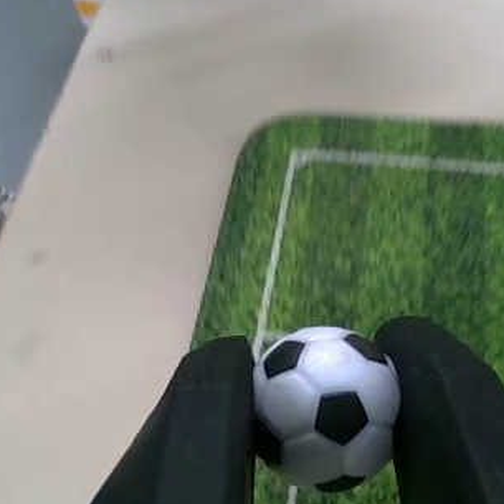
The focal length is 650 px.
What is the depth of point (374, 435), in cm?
8.1
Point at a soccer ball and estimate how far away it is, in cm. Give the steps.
Position in the image: (324, 382)
Edges: (327, 328), (327, 491)
Apparent size = 491 - 328 = 163 px
Real size ≈ 2.1 cm
Depth = focal length × real size / apparent size = 650 × 2.1 / 163 = 8.4 cm
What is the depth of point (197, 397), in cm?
7.6
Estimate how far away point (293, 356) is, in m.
0.084
